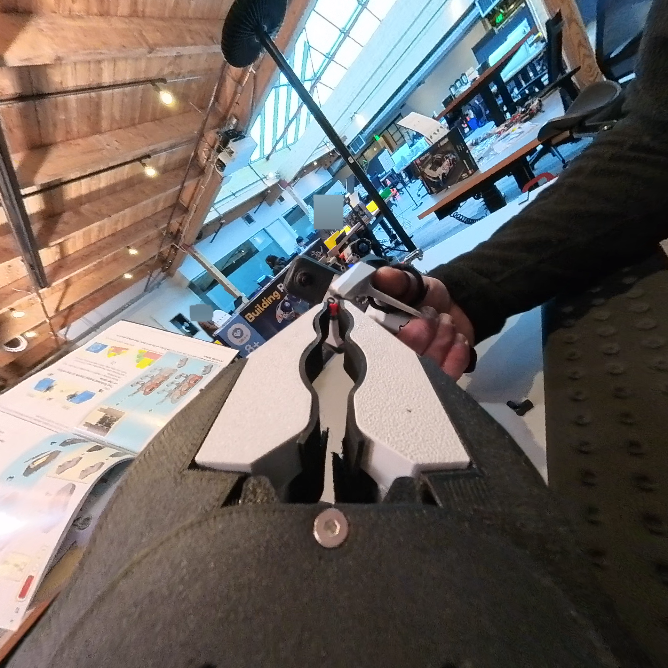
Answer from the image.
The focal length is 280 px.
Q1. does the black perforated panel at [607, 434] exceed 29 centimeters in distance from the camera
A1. nope

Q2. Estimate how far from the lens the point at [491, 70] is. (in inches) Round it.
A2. 77 inches or so.

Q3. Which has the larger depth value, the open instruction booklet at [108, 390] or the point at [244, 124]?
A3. The point at [244, 124], I'd say.

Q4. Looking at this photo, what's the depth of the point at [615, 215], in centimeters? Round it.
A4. I'd say 24 centimeters.

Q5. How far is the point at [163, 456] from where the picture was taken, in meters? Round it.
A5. The depth is 0.06 meters.

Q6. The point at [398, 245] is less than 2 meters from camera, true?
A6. nope

